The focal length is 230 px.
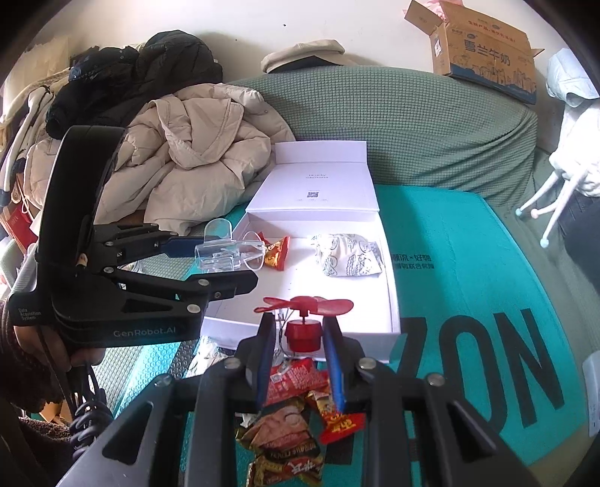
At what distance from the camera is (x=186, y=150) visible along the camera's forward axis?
0.414 metres

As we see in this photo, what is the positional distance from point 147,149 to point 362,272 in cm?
51.7

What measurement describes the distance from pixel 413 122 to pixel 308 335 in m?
0.558

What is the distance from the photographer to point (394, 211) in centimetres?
43.8

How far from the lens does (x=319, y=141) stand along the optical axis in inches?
19.35

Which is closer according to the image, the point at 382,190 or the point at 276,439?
the point at 276,439

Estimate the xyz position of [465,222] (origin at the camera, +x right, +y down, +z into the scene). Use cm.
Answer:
(34.5, -7.7, 37.6)

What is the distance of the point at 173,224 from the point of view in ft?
1.447

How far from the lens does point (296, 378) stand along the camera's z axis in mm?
199

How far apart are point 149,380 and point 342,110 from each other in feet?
2.115

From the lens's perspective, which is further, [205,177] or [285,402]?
[205,177]

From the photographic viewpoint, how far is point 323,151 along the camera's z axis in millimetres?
503

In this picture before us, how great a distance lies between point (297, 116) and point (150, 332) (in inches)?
23.13

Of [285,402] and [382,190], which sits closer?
[285,402]

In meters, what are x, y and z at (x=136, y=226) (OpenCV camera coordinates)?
(-0.143, -0.029, 0.167)

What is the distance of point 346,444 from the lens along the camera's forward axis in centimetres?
15.6

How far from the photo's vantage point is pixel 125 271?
10.6 cm
